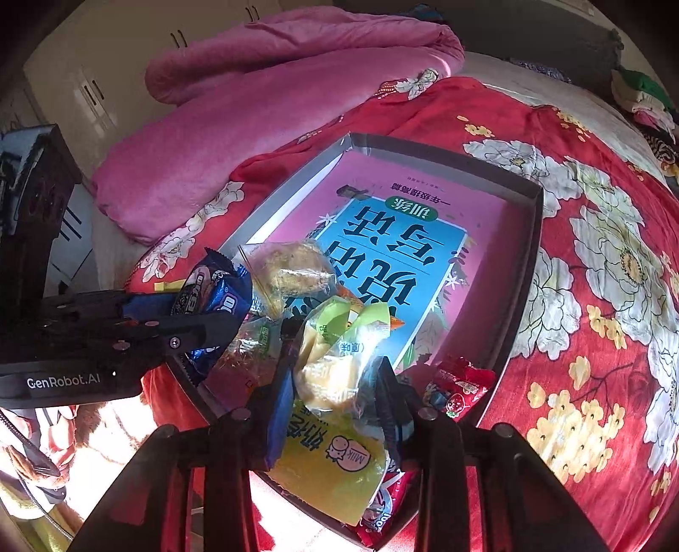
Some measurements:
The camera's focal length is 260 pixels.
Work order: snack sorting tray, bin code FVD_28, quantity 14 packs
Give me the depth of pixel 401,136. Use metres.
Somewhere near 0.284 meters.

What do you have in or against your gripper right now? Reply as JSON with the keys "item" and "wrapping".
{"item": "pale yellowish snack", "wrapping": "clear plastic with green and yellow parts"}

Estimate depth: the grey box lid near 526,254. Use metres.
0.161 meters or so.

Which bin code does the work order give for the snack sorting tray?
FVD_28

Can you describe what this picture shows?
A shallow grey box holding a Chinese book and several wrapped snacks sits on a bed with a red floral cover, with black gripper jaws in the foreground and a pink quilt behind.

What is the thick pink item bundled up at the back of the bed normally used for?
It is normally used to keep a person warm while they sleep.

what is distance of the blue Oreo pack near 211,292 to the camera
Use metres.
Roughly 0.128 meters.

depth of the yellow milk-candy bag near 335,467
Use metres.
Maybe 0.089 meters.

